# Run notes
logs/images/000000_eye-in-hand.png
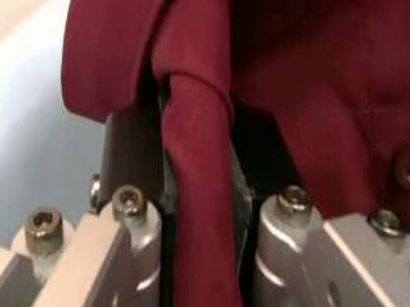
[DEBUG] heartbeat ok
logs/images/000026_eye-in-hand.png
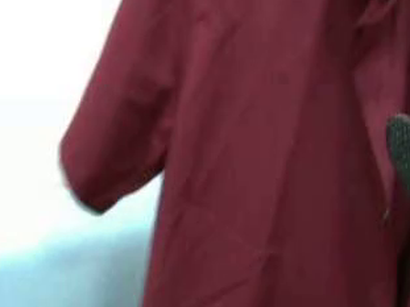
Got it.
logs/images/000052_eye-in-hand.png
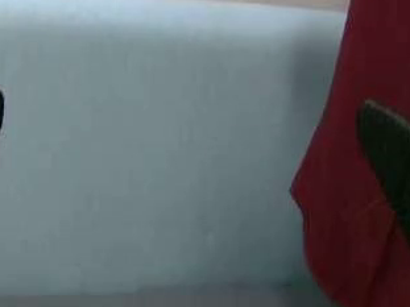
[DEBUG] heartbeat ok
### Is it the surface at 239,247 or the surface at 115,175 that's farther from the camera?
surface at 239,247

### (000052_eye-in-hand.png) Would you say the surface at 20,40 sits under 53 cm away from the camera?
Yep.

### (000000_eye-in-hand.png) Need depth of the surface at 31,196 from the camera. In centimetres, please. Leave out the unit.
38.2

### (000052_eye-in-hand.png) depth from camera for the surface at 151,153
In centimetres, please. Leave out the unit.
37.3

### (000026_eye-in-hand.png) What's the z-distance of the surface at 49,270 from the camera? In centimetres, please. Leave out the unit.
58.7

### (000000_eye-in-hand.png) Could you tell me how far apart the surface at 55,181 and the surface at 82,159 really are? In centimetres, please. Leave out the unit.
4.1

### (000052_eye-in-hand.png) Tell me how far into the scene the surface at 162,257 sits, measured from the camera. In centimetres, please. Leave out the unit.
40.9

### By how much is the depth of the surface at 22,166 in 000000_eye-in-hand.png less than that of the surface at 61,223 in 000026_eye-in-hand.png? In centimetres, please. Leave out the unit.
21.9

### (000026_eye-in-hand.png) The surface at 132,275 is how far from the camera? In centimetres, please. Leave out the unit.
65.9

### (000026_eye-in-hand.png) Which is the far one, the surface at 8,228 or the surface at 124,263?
surface at 124,263

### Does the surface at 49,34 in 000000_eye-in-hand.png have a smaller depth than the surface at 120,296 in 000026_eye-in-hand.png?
Yep.

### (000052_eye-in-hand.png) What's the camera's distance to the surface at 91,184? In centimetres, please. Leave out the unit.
36.7

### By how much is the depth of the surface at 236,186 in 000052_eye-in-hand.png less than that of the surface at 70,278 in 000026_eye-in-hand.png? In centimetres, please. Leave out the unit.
20.0

